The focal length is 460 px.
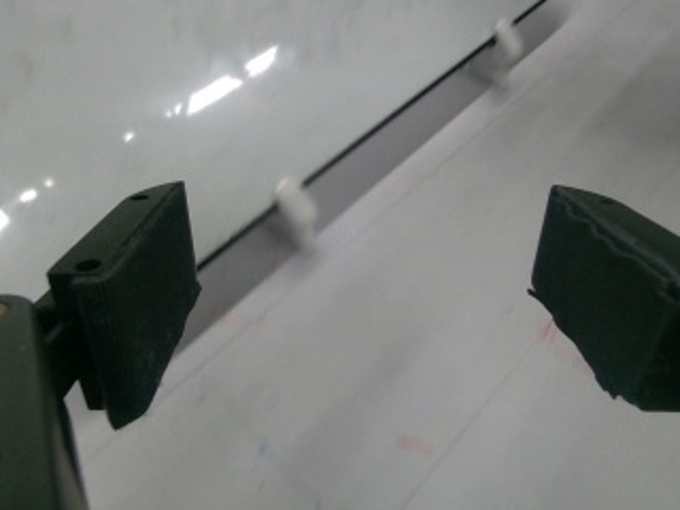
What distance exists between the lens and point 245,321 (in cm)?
20.2

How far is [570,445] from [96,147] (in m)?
0.209

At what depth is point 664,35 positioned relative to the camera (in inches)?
12.73

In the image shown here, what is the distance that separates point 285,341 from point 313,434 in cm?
4.0

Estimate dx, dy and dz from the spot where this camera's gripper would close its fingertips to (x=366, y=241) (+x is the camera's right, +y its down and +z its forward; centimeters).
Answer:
(0.9, -0.2, 11.8)

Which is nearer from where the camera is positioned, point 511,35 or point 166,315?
point 166,315

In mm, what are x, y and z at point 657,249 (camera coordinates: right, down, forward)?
(53, -1, 77)

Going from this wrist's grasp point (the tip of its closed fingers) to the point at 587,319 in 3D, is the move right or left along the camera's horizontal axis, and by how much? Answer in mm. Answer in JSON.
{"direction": "right", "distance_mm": 44}

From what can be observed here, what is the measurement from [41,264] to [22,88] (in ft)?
0.197

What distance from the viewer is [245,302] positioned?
207mm

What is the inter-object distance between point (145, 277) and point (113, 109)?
0.115 meters

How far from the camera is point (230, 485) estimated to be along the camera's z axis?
16.7 centimetres

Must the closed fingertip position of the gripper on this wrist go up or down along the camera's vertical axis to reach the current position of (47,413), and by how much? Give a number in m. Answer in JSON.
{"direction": "down", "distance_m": 0.023}

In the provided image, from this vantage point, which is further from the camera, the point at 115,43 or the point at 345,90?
the point at 345,90

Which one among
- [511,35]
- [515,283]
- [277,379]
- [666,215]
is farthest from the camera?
[511,35]

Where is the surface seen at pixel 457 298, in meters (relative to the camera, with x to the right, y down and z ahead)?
(0.054, 0.020, 0.210)

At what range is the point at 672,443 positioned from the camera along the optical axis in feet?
0.585

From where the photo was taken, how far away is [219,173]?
18.7 cm

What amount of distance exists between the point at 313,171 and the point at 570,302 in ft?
0.449

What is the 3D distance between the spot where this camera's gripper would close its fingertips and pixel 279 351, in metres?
0.103

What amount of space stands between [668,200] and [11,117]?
29.8cm

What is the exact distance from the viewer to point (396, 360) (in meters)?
0.194

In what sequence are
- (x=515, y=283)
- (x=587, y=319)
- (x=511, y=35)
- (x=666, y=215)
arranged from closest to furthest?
(x=587, y=319) → (x=515, y=283) → (x=666, y=215) → (x=511, y=35)

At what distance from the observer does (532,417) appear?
0.597 ft

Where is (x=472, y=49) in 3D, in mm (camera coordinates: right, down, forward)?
(75, -115, 258)

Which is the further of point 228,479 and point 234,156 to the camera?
point 234,156

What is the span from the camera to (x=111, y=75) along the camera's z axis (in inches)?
6.62
